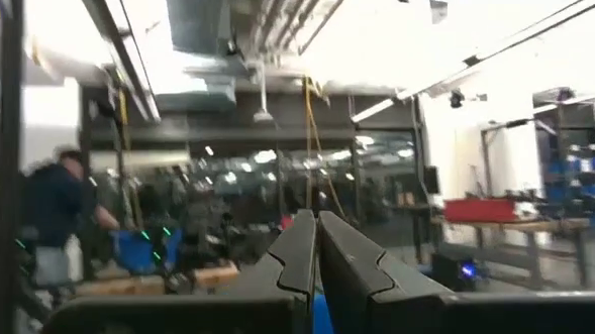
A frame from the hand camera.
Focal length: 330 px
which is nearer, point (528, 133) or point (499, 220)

point (499, 220)

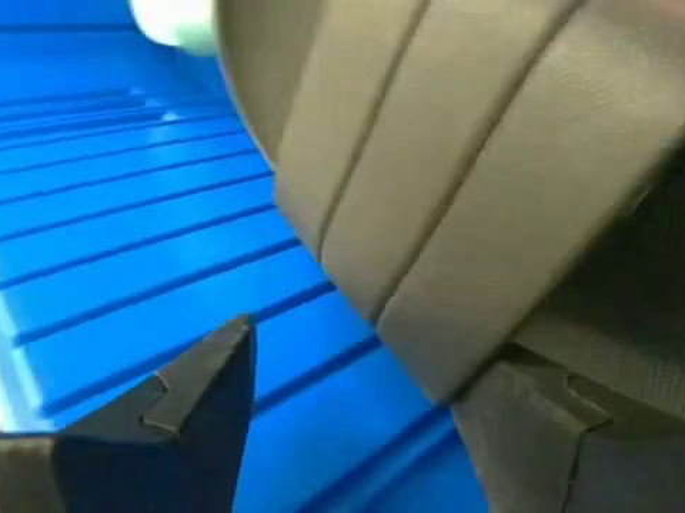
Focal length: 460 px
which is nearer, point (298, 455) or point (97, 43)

point (298, 455)

